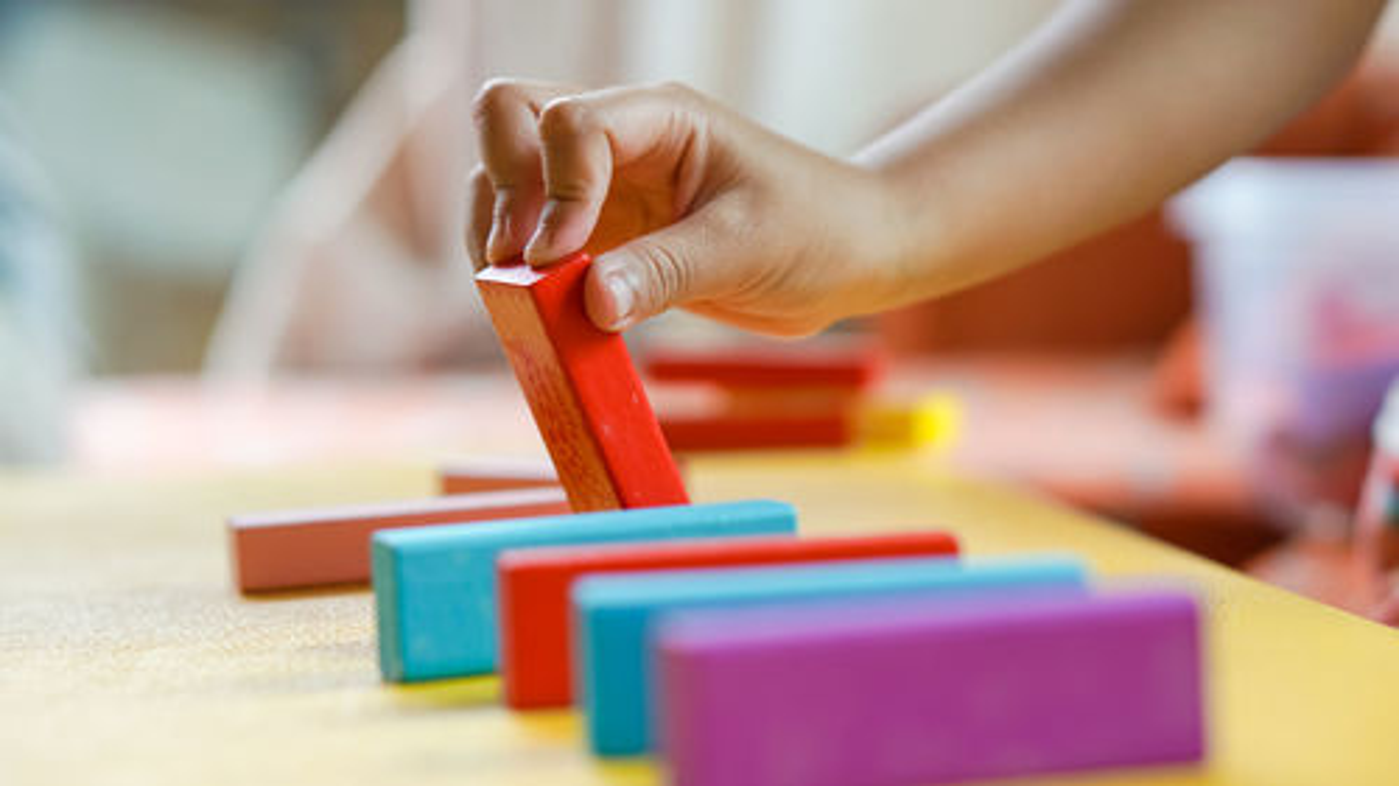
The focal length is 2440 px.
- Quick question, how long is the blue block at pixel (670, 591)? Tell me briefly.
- Around 72 mm, longest side.
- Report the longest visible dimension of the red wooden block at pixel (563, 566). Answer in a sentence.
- It comes to about 68 mm.
